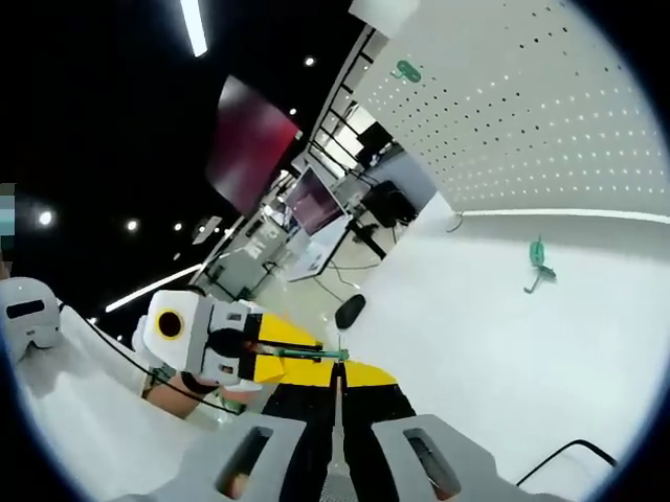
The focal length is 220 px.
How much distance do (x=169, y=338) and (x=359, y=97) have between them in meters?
0.50

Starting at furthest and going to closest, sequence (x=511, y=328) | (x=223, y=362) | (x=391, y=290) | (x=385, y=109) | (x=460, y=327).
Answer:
(x=391, y=290) > (x=385, y=109) > (x=460, y=327) > (x=511, y=328) > (x=223, y=362)

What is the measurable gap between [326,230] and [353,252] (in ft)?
8.23

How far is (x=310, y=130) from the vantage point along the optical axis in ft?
17.51

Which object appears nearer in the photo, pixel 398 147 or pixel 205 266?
pixel 398 147

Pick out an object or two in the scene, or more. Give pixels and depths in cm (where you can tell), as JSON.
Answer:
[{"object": "white desk", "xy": [461, 345], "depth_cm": 25.6}, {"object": "holed board", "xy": [544, 115]}]

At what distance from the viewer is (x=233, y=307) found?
0.583ft

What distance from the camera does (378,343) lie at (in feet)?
1.30

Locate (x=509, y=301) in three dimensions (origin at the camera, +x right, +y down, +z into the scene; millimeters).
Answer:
(234, 59, 234)

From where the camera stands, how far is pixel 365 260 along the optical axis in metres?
2.84

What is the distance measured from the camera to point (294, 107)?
3.87 meters

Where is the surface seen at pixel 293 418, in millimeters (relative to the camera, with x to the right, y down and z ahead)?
(-14, 51, 56)

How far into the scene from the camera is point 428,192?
2191 millimetres

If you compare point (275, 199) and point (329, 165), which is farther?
point (329, 165)

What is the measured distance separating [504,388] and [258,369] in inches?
9.85

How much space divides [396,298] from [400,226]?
2344mm

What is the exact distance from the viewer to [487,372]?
0.20 metres

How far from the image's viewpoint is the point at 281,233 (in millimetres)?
5633
